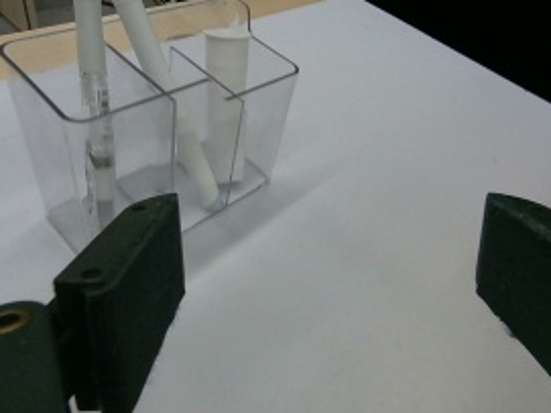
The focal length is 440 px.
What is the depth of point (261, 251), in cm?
25.8
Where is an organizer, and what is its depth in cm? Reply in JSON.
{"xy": [112, 157], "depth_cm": 17.6}
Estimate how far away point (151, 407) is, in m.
0.19
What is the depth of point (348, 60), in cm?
44.6
